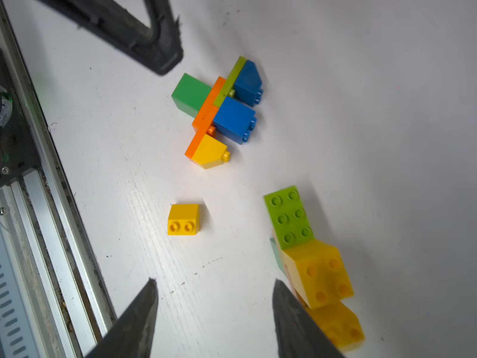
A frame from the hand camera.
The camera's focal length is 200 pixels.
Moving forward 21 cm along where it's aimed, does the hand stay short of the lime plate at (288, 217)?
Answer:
No.
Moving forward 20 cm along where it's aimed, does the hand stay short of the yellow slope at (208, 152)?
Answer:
No.
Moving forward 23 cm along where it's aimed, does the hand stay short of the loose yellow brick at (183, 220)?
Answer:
No.
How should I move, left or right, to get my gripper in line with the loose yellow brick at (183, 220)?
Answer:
Left.
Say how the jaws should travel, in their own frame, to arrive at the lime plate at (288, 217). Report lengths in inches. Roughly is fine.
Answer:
3 in right, 1 in down, 3 in forward.
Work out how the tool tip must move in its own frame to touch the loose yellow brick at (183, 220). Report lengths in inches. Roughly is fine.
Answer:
1 in left, 2 in down, 5 in forward.
